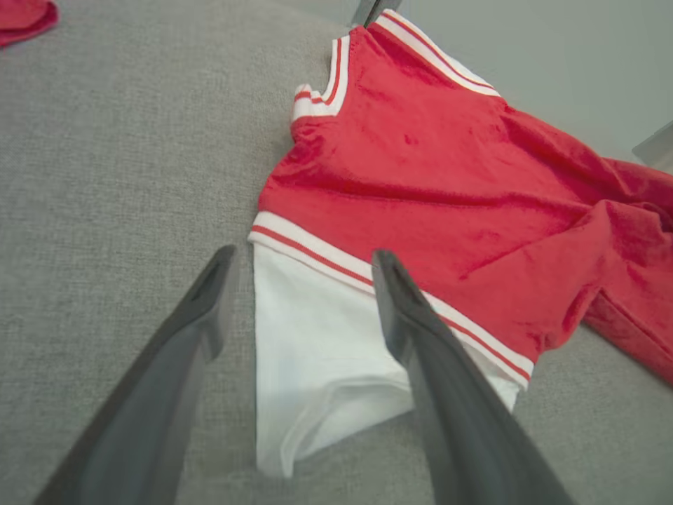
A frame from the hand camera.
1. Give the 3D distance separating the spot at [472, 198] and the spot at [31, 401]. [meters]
That's roughly 0.257 m.
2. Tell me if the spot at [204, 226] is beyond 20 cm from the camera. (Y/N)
N.
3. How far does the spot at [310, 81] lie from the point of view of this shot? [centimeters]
Roughly 25.3 cm from the viewpoint.
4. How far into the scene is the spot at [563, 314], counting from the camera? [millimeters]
208 mm or so.
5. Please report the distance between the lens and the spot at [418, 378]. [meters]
The depth is 0.078 m.
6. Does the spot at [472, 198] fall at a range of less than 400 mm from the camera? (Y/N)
Y.
